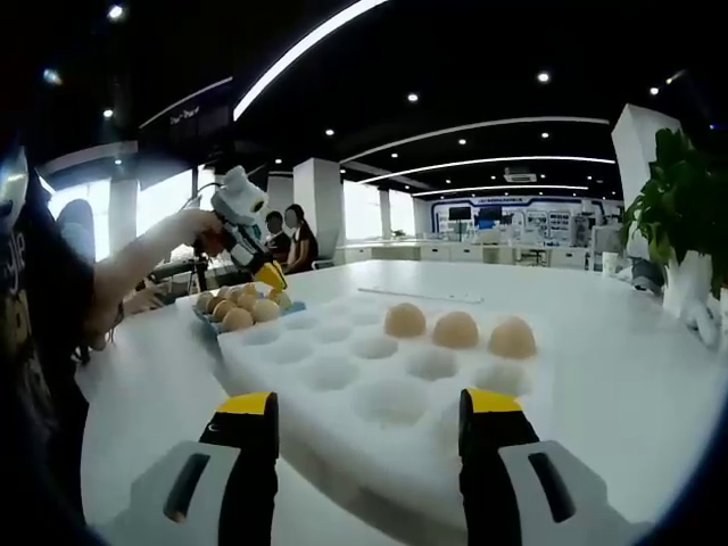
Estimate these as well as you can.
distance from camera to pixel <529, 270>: 769 mm
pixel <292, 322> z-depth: 273 mm
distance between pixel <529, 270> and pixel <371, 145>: 4126 mm
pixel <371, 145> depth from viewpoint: 3981 mm
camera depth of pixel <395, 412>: 120 mm
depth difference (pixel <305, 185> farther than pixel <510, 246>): 1901 mm
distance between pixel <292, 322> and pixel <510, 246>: 2815 mm
